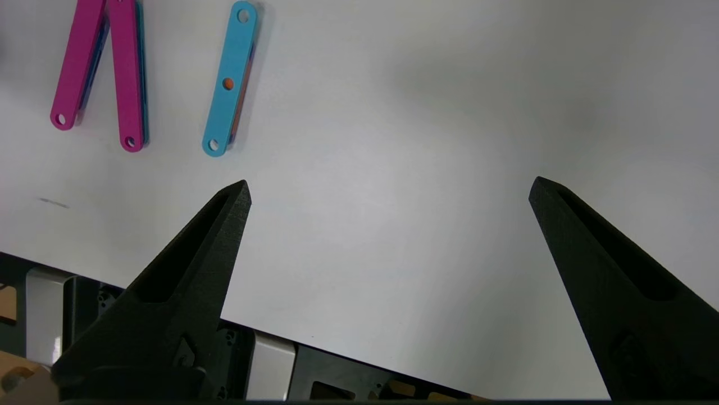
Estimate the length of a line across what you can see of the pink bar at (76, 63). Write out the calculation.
True size ~ 2.3 cm
Endpoints: (63, 60), (90, 66)
Apparent size = sqrt((90 - 63)**2 + (66 - 60)**2) = 28 px
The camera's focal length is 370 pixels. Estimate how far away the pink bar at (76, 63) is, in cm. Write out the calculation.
Distance from the camera = focal length * true size / apparent size = 370 * 2.3 / 28 = 30.4 cm
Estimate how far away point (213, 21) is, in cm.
28.2
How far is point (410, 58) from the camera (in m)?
0.267
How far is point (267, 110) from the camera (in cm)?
29.5
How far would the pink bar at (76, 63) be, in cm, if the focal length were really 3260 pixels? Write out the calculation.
Distance from the camera = focal length * true size / apparent size = 3260 * 2.3 / 28 = 267.8 cm
